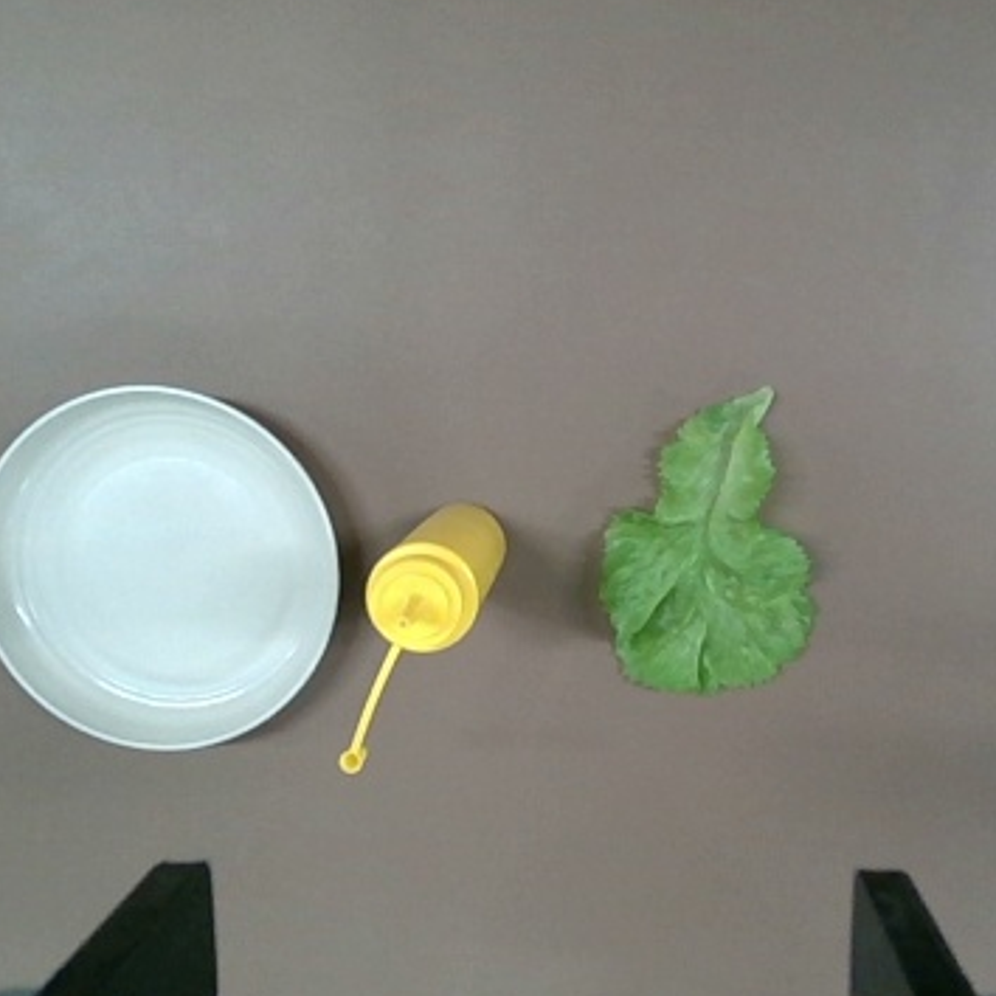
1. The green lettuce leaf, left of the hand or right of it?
Right.
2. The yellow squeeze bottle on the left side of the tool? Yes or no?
Yes.
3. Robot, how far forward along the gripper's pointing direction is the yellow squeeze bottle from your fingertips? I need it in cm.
28.7 cm.
